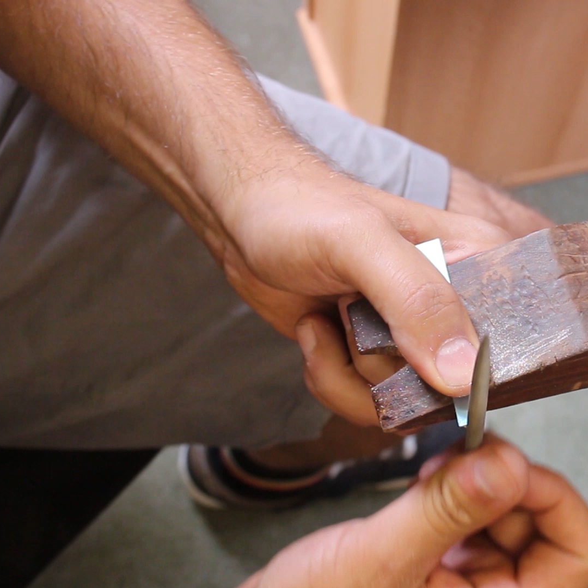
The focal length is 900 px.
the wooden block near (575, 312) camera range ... 0.313 meters.
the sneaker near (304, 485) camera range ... 0.699 meters.
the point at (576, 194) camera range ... 0.876 meters.
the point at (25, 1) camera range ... 0.418 meters.
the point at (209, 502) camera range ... 0.709 meters.
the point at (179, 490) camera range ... 0.727 meters.
